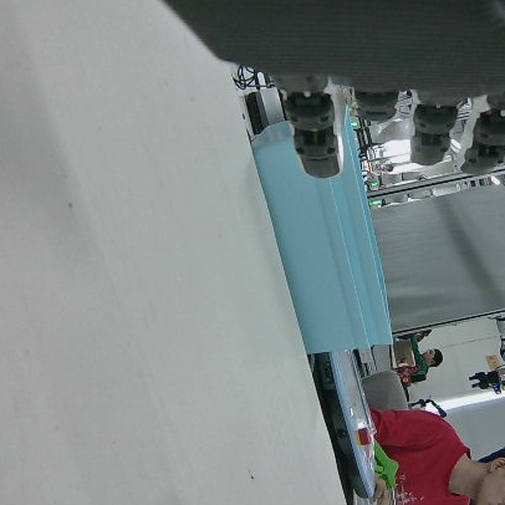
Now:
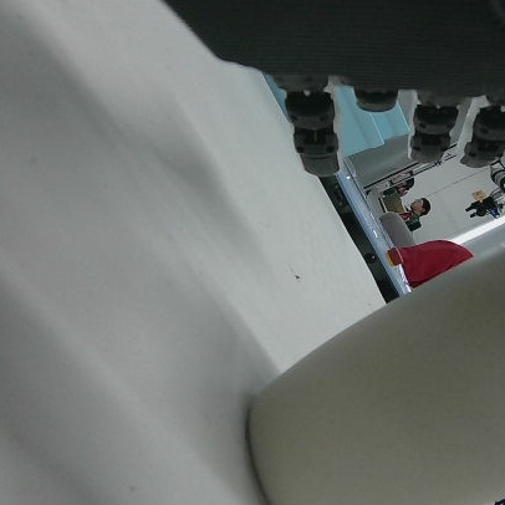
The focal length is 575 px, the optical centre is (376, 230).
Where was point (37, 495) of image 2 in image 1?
out of view
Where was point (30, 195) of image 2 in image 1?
[109, 459]
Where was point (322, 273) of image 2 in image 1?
[279, 464]
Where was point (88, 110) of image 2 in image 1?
[149, 387]
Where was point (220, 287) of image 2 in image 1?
[191, 496]
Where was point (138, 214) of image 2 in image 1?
[157, 454]
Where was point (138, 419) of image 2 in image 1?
out of view
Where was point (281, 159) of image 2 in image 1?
[276, 360]
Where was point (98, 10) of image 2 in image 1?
[174, 302]
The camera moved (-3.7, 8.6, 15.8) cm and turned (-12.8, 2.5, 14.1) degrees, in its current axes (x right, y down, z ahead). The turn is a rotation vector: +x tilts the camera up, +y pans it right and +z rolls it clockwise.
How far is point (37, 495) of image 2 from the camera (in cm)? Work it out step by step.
In image 1: out of view, so can't triangulate
Depth by eye ≈ 10.2 cm
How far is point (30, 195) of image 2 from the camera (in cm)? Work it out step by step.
In image 1: (109, 459)
Lens distortion: small
Corrected for the turn = (109, 459) rotated by (12.8, -2.5, -14.1) degrees = (144, 381)
Parallax in y = 381 - 195 = 186 px
Pixels from centre = 381 - 230 = 151 px
Depth = (focal length · move down - pixels from centre · move ahead) / parallax = (575 · 8.6 - 151 · 15.8) / 186 = (4945 - 2385.8) / 186 = 2559.2 / 186 = 13.8 cm
